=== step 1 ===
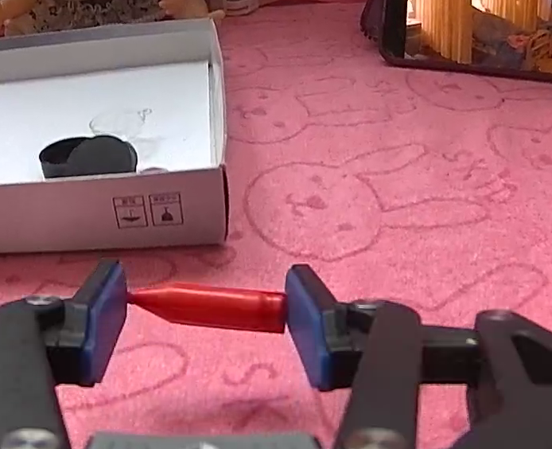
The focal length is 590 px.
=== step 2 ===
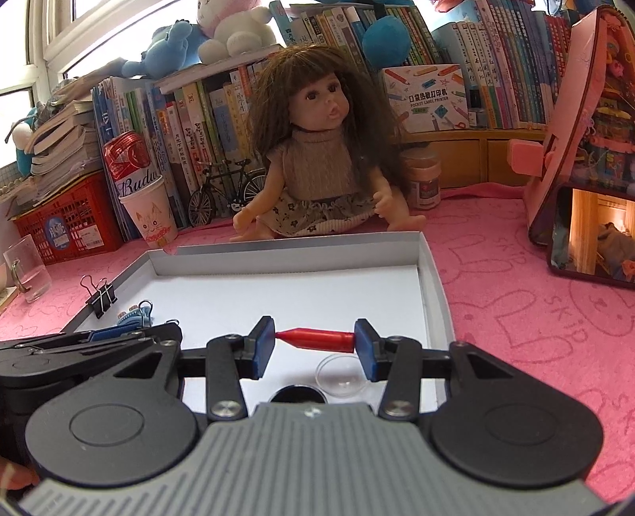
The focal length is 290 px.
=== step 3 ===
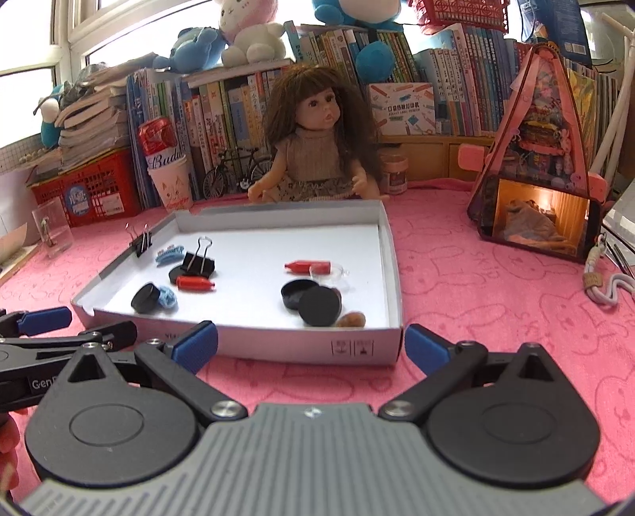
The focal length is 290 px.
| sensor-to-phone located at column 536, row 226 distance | 28 centimetres. |
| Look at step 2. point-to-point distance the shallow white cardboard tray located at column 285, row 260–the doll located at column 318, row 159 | 13 centimetres. |
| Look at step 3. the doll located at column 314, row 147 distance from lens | 43 centimetres. |
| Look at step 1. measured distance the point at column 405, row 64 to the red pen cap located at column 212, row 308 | 32 centimetres. |
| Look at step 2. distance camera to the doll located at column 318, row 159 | 32 centimetres. |
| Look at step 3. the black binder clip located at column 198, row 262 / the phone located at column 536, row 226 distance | 39 centimetres. |
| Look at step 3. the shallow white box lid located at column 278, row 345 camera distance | 18 centimetres. |
